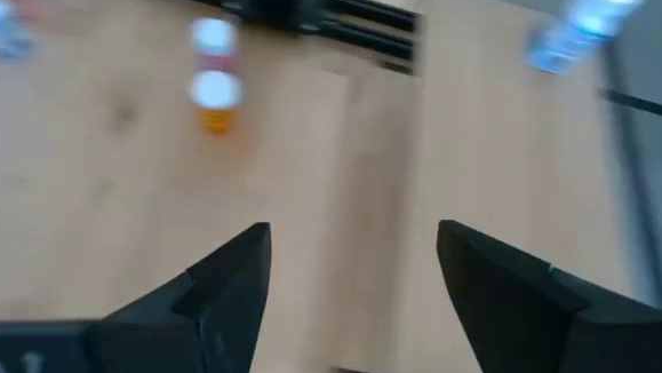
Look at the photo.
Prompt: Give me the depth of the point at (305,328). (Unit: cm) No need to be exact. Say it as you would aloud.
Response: thirty-eight centimetres

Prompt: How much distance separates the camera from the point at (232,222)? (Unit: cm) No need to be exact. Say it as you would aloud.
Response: forty centimetres

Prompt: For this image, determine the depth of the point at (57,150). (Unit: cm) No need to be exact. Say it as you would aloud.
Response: thirty-nine centimetres

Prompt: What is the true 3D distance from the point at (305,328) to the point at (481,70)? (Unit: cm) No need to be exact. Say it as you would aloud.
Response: thirty-one centimetres

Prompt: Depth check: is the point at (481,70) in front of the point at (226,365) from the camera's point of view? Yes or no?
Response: no

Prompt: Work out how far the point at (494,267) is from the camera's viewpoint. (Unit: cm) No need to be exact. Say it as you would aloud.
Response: eight centimetres

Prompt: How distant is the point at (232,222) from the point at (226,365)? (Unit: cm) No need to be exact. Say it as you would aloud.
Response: thirty-four centimetres

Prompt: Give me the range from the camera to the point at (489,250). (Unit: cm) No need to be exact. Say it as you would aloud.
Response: nine centimetres

